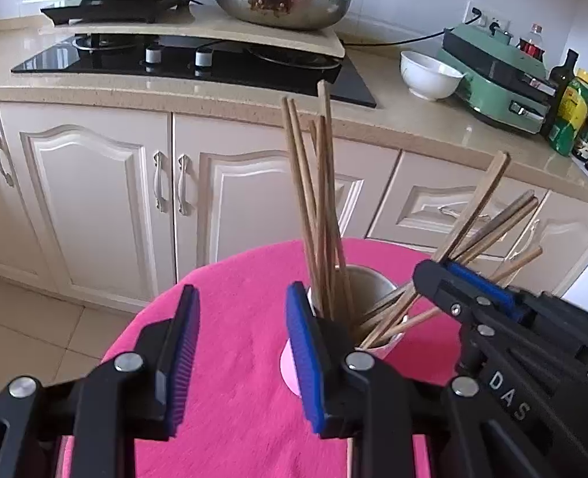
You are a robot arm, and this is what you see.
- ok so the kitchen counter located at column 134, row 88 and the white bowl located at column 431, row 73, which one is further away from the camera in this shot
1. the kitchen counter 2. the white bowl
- 2.
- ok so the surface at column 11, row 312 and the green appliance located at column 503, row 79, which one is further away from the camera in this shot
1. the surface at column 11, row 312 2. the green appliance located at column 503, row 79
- 1.
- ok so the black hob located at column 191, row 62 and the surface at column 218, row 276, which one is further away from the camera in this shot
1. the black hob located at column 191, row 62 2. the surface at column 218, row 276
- 1.
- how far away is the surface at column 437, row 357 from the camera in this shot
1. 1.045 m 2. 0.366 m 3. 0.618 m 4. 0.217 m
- 2.
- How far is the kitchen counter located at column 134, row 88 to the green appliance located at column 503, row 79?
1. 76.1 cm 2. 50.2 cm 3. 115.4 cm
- 1.
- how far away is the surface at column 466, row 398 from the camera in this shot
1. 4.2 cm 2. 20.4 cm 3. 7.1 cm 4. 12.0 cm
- 3.
